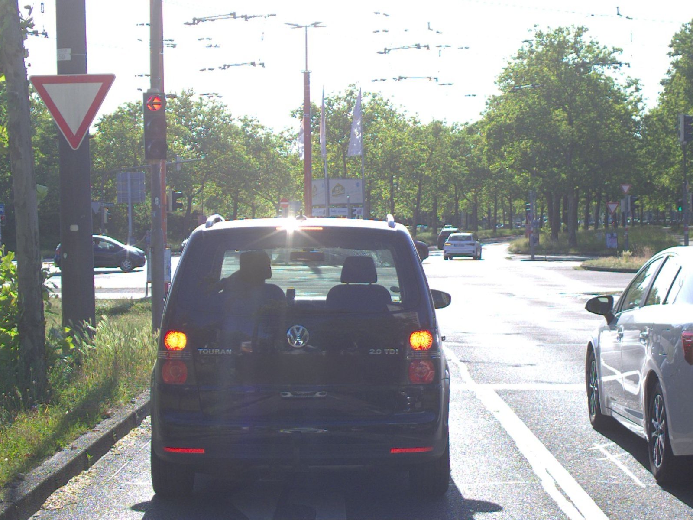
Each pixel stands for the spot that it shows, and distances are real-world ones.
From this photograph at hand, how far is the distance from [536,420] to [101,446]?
4.07 meters

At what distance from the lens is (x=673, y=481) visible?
8983 millimetres

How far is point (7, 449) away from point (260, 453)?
6.75 feet

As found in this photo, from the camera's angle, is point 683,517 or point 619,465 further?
point 619,465

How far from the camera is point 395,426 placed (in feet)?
26.3

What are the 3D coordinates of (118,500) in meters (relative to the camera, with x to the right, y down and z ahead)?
(-1.32, 1.38, 8.60)

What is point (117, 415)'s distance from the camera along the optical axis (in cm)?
1132

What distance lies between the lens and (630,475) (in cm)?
952

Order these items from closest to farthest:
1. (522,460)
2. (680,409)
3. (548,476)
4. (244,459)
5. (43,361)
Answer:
(244,459) < (680,409) < (548,476) < (522,460) < (43,361)

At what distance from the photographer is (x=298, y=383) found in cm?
805

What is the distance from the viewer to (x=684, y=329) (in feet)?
29.3

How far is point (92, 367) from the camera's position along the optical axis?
13824mm

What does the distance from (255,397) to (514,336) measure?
15699 mm

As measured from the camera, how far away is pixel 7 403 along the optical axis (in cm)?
1078

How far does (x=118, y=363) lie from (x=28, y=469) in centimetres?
483

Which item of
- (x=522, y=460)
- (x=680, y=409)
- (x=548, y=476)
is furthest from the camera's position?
(x=522, y=460)

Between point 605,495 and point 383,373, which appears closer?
point 383,373

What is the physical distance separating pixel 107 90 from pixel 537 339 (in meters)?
9.60

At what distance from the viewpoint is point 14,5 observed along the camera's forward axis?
1215 centimetres

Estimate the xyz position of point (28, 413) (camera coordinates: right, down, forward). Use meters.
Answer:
(-2.44, 1.17, 11.37)

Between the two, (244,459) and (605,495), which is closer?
(244,459)

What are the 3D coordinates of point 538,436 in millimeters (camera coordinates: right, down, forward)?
(1473, 1343, 11407)

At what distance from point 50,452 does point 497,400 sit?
5.51 meters
